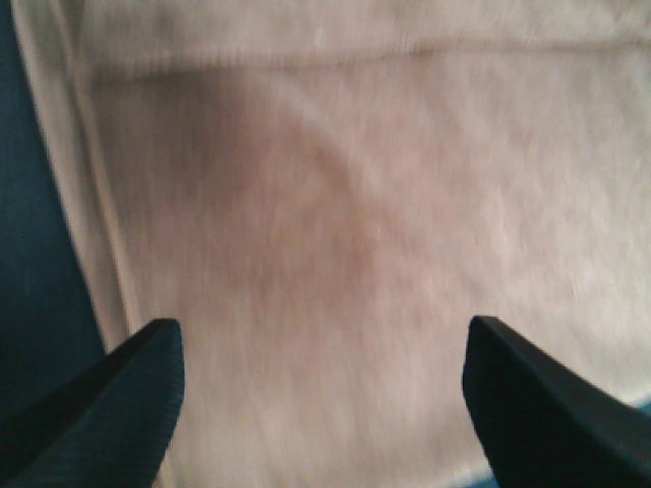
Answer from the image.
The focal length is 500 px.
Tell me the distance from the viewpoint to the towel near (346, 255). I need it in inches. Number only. 8.1
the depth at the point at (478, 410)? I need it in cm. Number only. 11.3
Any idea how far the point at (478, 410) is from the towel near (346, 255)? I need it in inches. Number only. 4.0
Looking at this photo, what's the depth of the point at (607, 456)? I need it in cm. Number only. 6.7
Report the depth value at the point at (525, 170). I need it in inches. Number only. 9.6
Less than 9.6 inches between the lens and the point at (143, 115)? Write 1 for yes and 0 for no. 1
